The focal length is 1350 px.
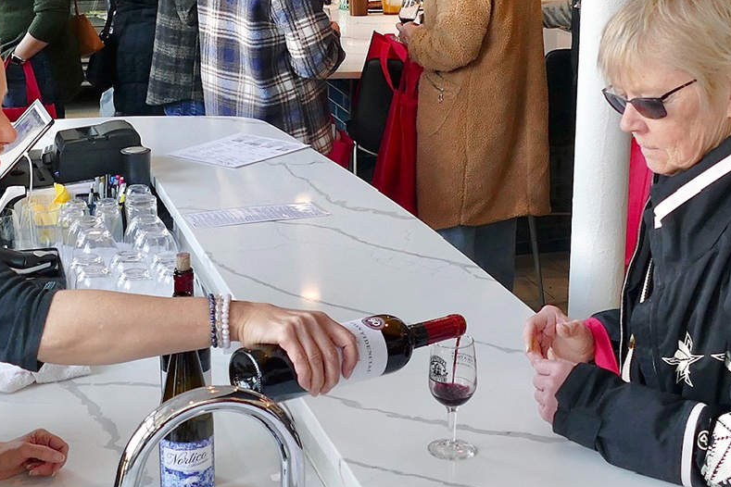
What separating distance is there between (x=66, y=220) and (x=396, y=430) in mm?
1462

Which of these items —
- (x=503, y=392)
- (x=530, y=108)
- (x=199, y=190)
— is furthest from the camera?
(x=530, y=108)

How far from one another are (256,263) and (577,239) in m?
0.64

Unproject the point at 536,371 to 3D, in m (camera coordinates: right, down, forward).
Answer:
(0.24, 0.18, 1.87)

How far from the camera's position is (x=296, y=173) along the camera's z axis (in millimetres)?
3505

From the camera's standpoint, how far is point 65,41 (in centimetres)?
579

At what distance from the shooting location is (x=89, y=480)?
2.13 metres

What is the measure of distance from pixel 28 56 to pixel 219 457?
3.80 metres

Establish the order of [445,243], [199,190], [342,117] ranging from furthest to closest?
[342,117] → [199,190] → [445,243]

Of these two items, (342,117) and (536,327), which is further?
(342,117)

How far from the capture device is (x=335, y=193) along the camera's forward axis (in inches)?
129

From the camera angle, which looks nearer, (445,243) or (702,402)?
(702,402)

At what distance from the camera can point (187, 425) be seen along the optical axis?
6.56ft

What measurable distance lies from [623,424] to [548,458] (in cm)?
14

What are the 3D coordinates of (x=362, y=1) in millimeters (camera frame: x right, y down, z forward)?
(-10, -1128, 6315)

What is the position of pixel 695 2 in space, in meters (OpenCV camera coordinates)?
(0.44, -0.32, 1.78)

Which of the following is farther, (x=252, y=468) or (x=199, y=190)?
(x=199, y=190)

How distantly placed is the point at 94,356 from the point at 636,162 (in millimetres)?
2731

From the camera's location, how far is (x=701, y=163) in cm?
177

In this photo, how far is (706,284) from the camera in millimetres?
1752

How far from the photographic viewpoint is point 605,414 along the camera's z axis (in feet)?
5.84

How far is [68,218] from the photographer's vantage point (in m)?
3.19

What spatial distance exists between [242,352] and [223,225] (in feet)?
4.35
